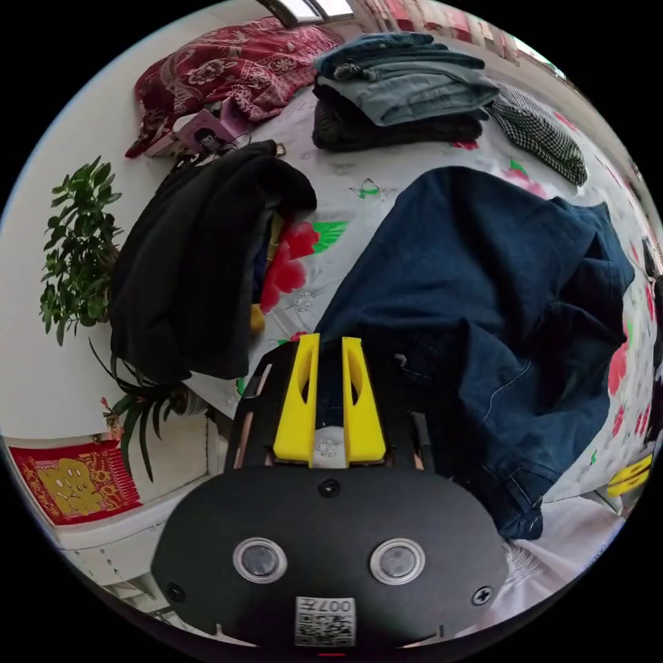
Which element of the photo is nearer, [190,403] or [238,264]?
[238,264]

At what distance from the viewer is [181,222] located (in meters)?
0.15

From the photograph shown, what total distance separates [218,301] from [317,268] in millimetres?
187

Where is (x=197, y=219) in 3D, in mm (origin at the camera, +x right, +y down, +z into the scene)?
(-154, -131, 160)

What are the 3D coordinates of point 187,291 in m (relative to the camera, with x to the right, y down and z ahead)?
(-0.168, -0.052, 0.181)

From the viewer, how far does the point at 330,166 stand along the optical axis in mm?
356

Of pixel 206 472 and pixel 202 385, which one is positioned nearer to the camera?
pixel 202 385

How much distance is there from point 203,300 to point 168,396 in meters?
1.12

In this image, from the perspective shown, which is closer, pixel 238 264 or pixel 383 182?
pixel 238 264

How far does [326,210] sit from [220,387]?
43.9 cm

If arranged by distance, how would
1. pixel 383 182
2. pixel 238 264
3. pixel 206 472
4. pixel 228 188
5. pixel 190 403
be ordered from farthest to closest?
1. pixel 206 472
2. pixel 190 403
3. pixel 383 182
4. pixel 238 264
5. pixel 228 188

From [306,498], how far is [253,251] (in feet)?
0.98

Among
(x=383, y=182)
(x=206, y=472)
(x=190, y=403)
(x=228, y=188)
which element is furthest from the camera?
(x=206, y=472)

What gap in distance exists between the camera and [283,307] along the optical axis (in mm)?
355

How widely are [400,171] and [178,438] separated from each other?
8.001 feet

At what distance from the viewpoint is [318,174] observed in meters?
0.36

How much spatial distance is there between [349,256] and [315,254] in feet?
0.21

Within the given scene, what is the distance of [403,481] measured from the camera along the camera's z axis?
4.7cm

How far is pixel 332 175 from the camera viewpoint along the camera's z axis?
35.2cm

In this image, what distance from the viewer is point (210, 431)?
5.899 feet

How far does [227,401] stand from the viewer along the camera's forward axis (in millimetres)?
375

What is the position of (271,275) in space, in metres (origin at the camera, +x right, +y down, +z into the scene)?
(-0.127, -0.124, 0.368)

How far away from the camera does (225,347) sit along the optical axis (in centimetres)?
25.9
